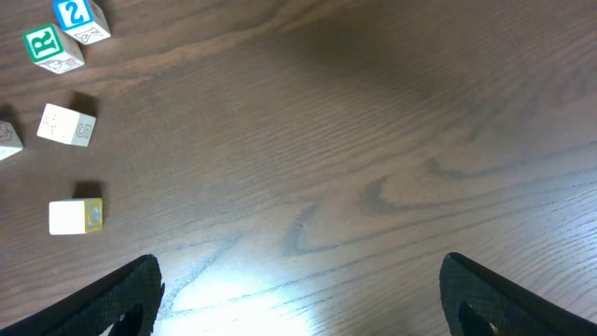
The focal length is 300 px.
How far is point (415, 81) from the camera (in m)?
0.322
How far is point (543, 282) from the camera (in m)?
0.326
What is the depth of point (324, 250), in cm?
31.3
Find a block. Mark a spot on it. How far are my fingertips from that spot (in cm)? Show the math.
Where the fingertips would meet: at (294, 278), depth ≈ 9.5 cm
Block: at (67, 125), depth ≈ 27.2 cm
Ahead = object depth - fingertip depth = 27.2 - 9.5 = 17.7 cm
Right of the fingertips ≈ -20.6 cm
Down from the fingertips ≈ -7.2 cm
Distance = √(ahead² + right² + down²) = √(17.7² + (-20.6)² + (-7.2)²) = 28.1 cm
